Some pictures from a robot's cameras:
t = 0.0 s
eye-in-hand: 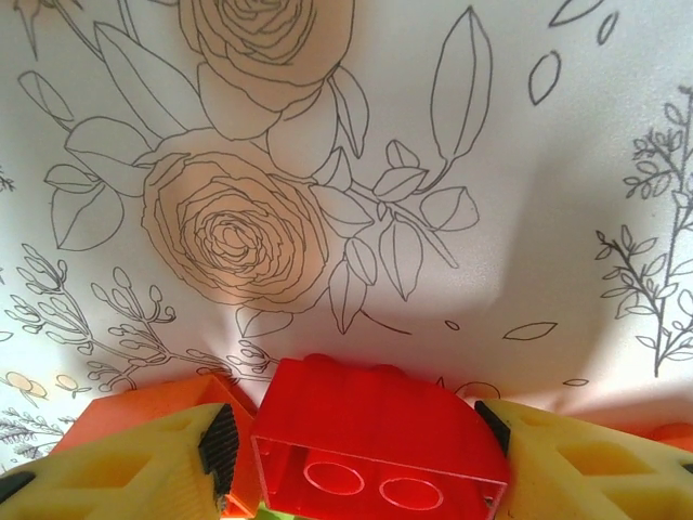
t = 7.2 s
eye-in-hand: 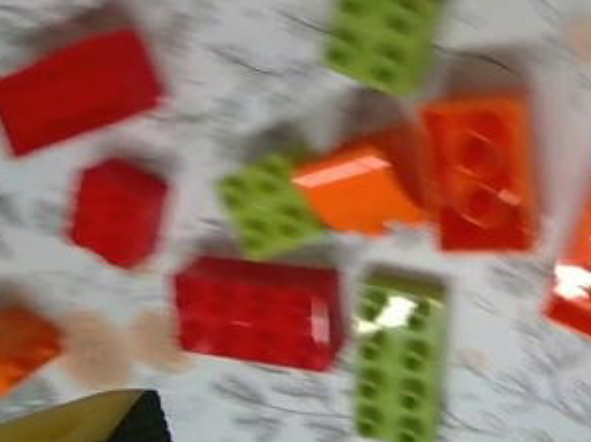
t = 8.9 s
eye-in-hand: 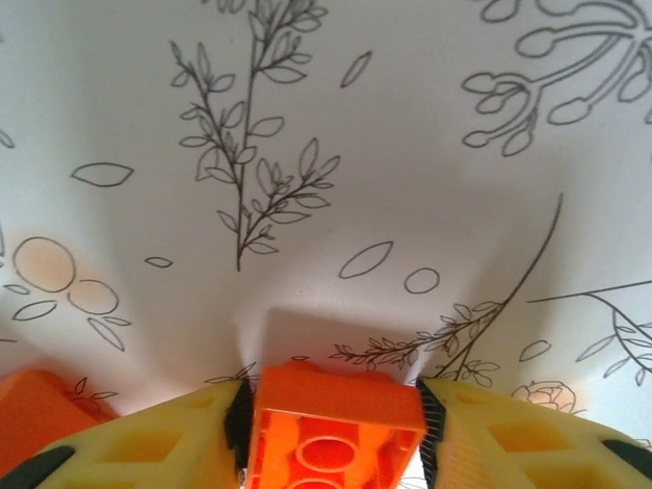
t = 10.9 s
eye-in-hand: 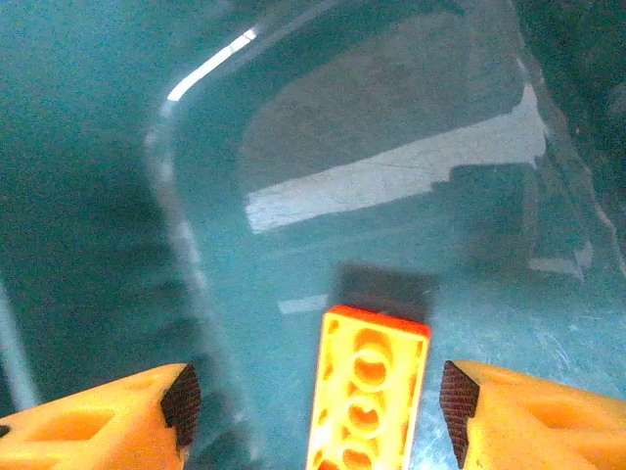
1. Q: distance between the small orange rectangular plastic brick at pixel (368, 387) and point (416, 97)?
9.0 centimetres
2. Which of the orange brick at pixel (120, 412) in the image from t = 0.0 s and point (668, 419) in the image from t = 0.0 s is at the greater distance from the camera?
the orange brick at pixel (120, 412) in the image from t = 0.0 s
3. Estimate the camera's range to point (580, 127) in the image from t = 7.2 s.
22.8 centimetres
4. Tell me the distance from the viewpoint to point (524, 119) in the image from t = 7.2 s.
21.6 centimetres
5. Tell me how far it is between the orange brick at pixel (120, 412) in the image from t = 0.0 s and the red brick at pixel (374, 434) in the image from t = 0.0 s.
7.5 centimetres
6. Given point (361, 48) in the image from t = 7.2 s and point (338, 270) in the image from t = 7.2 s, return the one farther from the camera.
point (338, 270) in the image from t = 7.2 s
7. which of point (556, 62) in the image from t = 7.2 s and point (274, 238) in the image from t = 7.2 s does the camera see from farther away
point (274, 238) in the image from t = 7.2 s
